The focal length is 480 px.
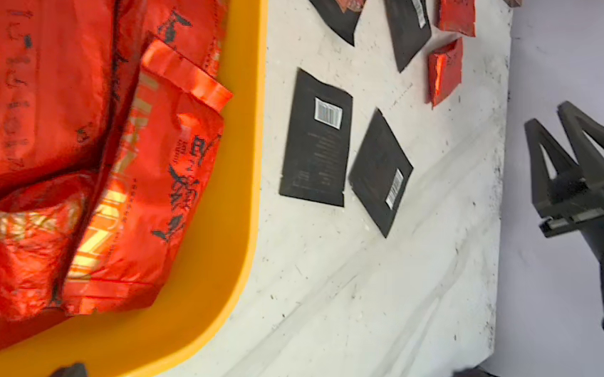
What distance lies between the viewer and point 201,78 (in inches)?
8.47

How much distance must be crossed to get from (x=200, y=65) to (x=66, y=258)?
9.6cm

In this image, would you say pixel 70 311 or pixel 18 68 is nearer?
pixel 18 68

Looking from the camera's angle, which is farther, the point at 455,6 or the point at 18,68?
the point at 455,6

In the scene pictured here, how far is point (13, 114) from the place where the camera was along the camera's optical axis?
0.158m

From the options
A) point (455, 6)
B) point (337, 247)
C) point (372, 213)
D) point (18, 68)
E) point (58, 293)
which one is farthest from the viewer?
point (455, 6)

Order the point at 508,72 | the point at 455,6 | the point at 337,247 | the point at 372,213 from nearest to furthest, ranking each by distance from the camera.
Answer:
the point at 337,247 < the point at 372,213 < the point at 455,6 < the point at 508,72

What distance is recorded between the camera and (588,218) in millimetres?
451

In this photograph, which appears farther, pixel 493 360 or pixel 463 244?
pixel 493 360

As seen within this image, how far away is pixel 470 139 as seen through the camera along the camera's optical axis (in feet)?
2.113

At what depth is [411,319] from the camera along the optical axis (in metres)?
0.537

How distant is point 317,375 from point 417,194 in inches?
8.38

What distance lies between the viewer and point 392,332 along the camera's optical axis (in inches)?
19.89

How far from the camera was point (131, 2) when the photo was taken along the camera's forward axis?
0.607 ft

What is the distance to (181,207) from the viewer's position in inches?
8.54

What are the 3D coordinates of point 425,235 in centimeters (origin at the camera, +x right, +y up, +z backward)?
(13.5, -4.5, -55.2)

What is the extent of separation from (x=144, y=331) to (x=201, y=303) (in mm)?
27

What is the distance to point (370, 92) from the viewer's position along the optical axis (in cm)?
43.6

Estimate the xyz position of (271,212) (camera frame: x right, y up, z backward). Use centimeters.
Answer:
(-2.3, -1.4, -34.3)

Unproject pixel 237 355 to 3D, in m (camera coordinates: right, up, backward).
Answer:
(-0.044, -0.101, -0.330)

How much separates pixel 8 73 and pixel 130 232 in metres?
0.075

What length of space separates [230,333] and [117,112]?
0.573ft

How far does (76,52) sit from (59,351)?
0.355 ft
